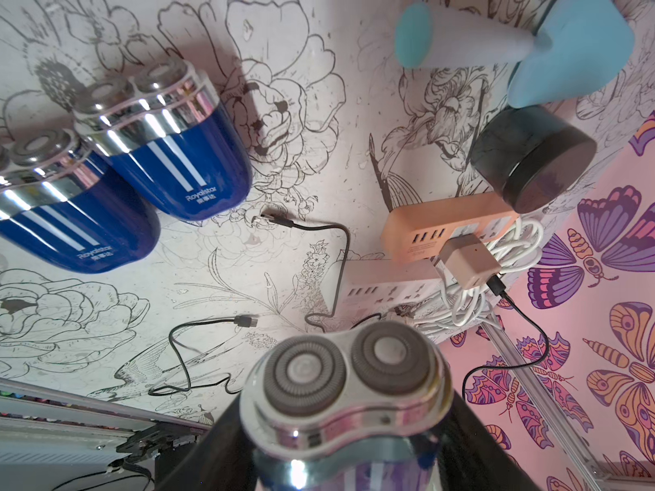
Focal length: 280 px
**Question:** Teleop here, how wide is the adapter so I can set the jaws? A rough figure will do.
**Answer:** Best guess: 4cm.

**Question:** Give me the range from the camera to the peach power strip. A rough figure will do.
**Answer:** Depth: 27cm.

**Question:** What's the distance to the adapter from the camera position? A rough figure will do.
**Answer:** It's about 27cm away.

